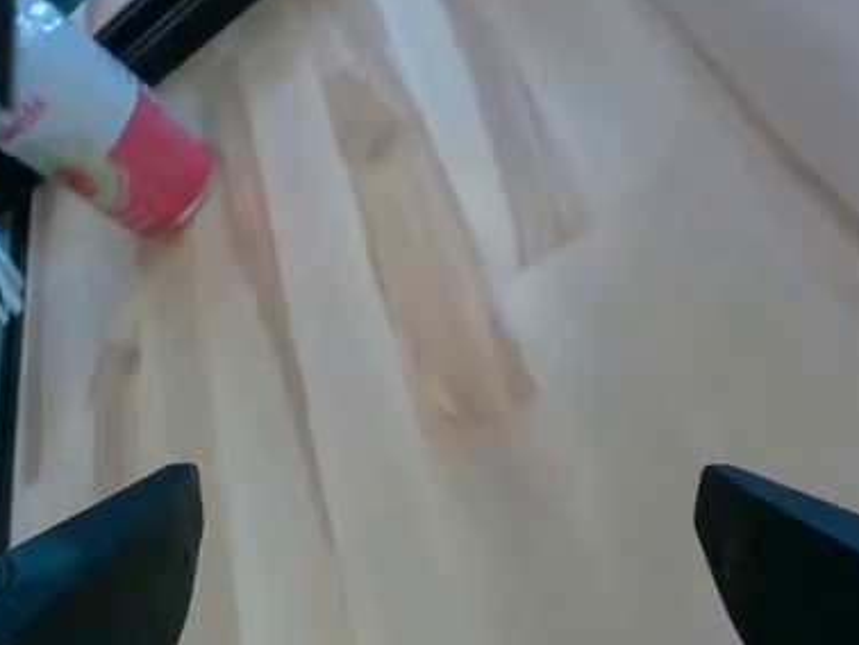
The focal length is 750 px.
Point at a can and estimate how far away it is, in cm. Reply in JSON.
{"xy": [87, 130], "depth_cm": 33.3}
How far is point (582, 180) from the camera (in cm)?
26.6
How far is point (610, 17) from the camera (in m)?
0.289
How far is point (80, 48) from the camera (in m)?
0.327
